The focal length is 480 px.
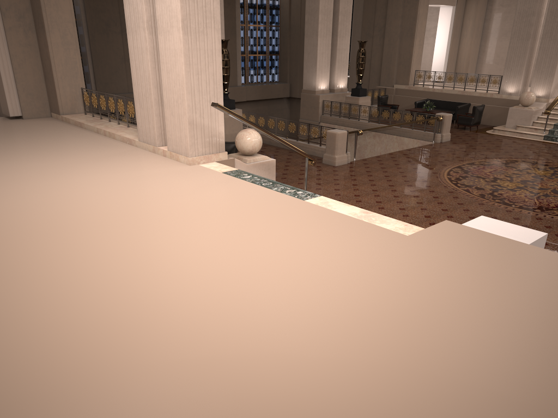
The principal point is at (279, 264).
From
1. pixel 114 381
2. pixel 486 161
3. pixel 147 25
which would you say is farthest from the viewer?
pixel 486 161

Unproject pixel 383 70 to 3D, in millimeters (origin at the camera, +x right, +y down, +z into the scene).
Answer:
(4520, -8394, 20794)

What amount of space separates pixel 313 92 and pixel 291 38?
8317 mm

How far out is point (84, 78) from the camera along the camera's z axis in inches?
755

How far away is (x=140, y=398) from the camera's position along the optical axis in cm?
275

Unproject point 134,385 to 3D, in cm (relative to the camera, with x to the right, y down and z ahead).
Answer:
(-86, 72, 285)

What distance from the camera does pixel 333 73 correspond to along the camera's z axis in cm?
1822

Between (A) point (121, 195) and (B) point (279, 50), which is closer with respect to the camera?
(A) point (121, 195)

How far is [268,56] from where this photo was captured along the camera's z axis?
24.7 metres

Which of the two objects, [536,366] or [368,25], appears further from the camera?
[368,25]

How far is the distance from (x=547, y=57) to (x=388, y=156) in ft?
25.6

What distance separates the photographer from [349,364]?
306 centimetres

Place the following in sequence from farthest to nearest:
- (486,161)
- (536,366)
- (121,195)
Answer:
(486,161), (121,195), (536,366)

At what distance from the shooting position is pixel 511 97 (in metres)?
17.1

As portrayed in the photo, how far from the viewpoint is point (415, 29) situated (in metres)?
19.3

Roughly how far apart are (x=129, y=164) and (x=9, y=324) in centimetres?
481

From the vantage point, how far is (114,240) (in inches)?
191

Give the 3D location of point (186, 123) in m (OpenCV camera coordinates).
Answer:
(-1.45, -2.20, 7.48)

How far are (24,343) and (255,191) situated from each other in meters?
3.86

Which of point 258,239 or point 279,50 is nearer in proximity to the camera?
point 258,239

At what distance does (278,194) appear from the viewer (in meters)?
6.39

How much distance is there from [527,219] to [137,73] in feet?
23.8

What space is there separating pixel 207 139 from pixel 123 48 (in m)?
14.1
